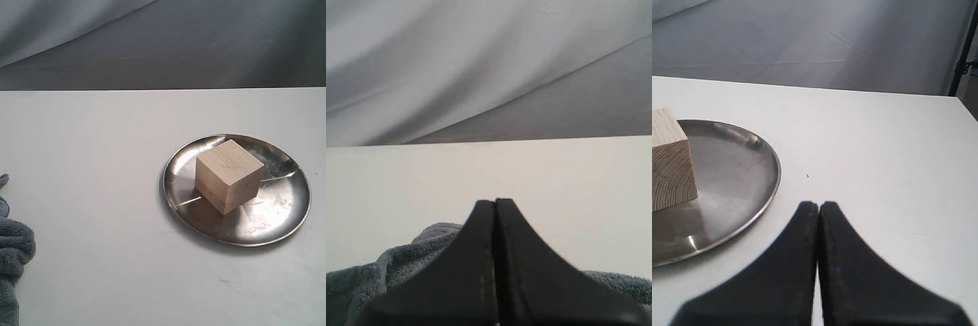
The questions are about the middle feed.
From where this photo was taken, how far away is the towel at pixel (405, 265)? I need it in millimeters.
343
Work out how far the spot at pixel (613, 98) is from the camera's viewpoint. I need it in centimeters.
108.2
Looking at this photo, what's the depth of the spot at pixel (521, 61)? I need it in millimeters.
1025
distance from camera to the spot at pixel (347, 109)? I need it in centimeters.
111.6
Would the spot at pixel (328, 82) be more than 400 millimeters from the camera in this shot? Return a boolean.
true
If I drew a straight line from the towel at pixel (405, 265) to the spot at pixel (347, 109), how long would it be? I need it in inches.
35.8
